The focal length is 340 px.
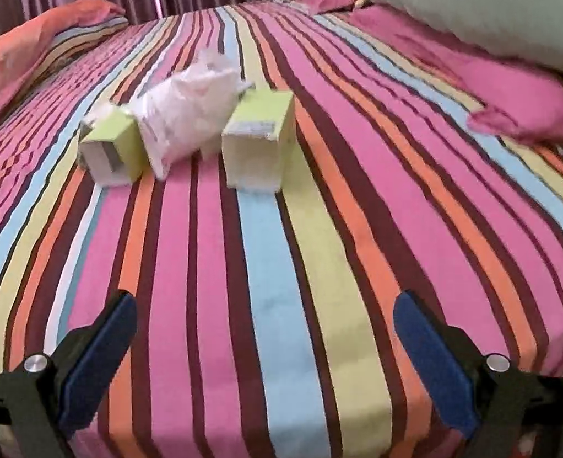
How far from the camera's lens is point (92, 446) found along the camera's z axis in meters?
0.160

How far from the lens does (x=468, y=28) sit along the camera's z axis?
1.165ft

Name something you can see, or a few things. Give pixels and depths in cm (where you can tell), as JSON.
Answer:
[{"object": "crumpled white plastic bag", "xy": [190, 115], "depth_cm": 27.9}, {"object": "grey-green plush pillow", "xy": [553, 10]}, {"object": "pink pillow", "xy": [520, 98], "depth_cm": 30.1}]

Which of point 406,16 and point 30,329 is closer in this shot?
point 30,329

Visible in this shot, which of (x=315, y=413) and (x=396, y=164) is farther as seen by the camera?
(x=396, y=164)

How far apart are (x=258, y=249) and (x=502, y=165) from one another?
0.820 ft

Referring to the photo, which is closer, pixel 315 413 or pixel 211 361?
pixel 315 413

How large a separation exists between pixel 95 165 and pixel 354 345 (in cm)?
28.5

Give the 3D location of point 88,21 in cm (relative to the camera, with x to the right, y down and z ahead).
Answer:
(-73.1, -77.1, 94.5)

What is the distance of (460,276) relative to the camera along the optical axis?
0.668 feet

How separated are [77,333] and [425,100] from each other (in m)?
0.429

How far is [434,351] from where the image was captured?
0.086m

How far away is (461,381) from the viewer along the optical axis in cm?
7.0

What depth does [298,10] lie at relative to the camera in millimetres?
953

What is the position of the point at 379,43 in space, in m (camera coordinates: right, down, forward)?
(0.204, -0.370, 0.590)

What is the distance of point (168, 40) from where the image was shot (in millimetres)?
810

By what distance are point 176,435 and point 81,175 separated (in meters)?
0.306

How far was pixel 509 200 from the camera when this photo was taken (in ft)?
0.803
